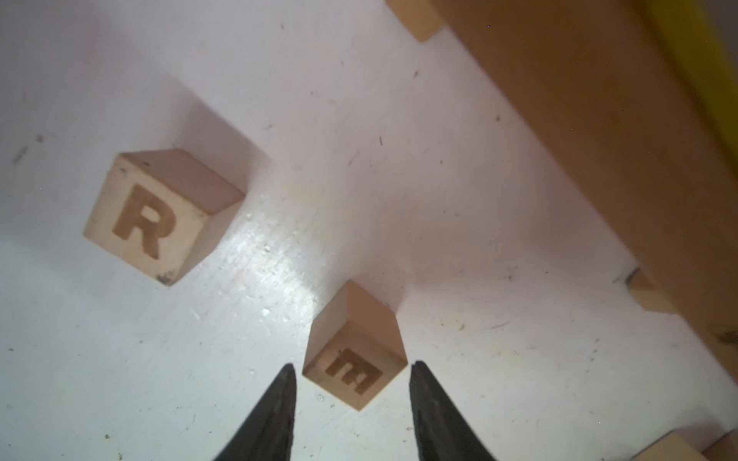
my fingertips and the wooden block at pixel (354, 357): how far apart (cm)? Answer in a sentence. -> The gap is 0.7 centimetres.
